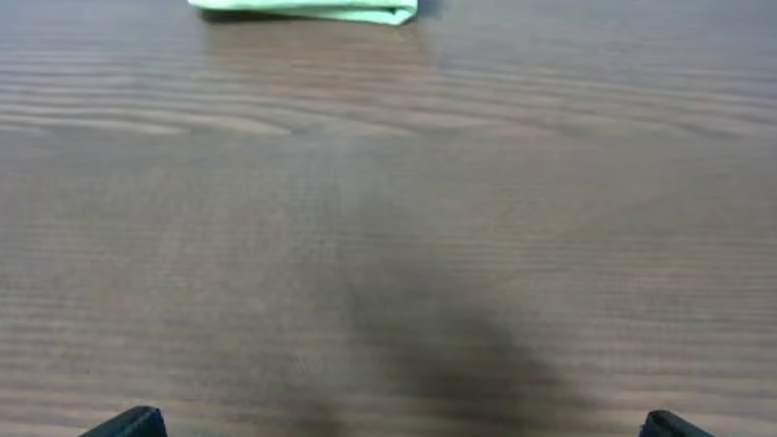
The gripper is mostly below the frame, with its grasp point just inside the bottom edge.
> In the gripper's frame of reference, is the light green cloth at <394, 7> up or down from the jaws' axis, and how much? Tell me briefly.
You'd move 2.8 in up.
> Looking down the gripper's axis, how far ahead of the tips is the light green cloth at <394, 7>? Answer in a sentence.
The approach depth from the fingertips to the light green cloth at <394, 7> is about 12.8 in.
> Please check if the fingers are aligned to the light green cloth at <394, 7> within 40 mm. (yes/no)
No.
